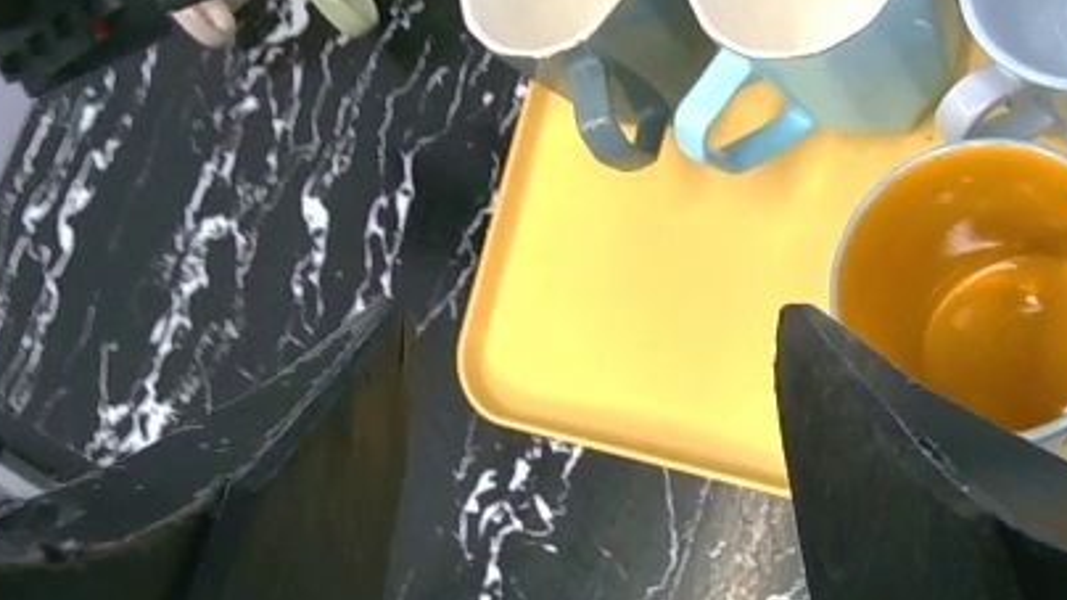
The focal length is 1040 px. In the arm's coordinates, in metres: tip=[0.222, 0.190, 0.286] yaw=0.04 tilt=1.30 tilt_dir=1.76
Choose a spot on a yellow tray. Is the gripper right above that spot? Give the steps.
Yellow tray: pixel (648, 315)
Where the gripper would land: (973, 501)
Offset right in the image ~ -0.124 m
Offset up in the image ~ 0.085 m
Image right, in the arm's axes = (cos(yaw), sin(yaw)) = (cos(0.04), sin(0.04)) = (0.999, 0.040)
Image up, in the arm's axes = (-sin(yaw), cos(yaw)) = (-0.040, 0.999)
Move = offset right * image right + offset up * image up = -0.124 * (0.999, 0.040) + 0.085 * (-0.040, 0.999) = (-0.127, 0.080) m
Target = tip + move = (0.222, 0.190) + (-0.127, 0.080) = (0.095, 0.270) m
Length of the move = sqrt((-0.127)**2 + 0.080**2) = 0.150 m
Lined up (within 0.02 m)? 0.150 >= 0.02, so no
